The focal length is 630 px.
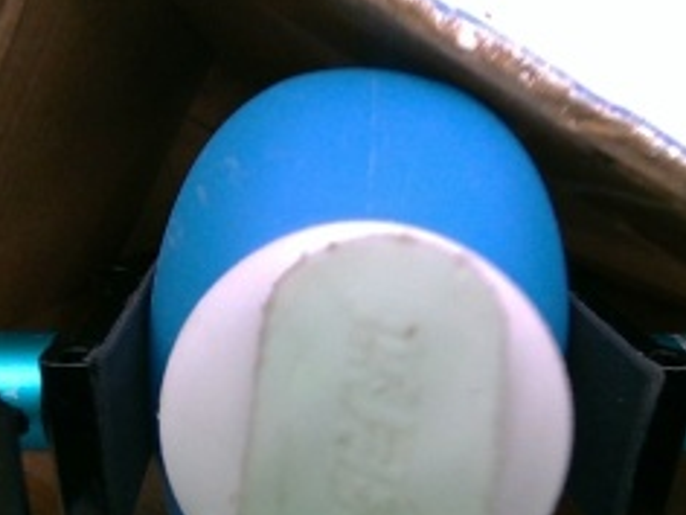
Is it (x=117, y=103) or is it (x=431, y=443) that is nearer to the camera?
(x=431, y=443)

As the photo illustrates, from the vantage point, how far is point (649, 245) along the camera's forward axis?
10.5cm

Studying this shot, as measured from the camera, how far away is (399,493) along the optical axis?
6.4 centimetres

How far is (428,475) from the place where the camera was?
6.4 cm

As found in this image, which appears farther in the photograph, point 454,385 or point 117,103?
point 117,103

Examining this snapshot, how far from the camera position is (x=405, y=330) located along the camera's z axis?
0.06m

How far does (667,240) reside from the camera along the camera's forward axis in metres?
0.10

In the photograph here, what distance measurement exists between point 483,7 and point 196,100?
108mm

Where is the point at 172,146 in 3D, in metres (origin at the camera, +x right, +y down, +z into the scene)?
(-0.063, -0.041, 0.231)

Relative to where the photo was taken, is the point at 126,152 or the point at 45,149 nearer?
the point at 45,149

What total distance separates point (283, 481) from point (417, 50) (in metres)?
0.06

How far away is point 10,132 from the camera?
109mm

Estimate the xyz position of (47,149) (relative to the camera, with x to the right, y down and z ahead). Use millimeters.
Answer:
(-62, -23, 129)

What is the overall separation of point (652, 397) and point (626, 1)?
0.20 metres

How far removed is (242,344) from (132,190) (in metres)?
0.16

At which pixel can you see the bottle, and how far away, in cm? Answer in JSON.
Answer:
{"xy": [361, 373], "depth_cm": 6.2}

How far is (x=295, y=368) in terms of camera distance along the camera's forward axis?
62 millimetres

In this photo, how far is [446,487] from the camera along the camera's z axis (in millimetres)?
64
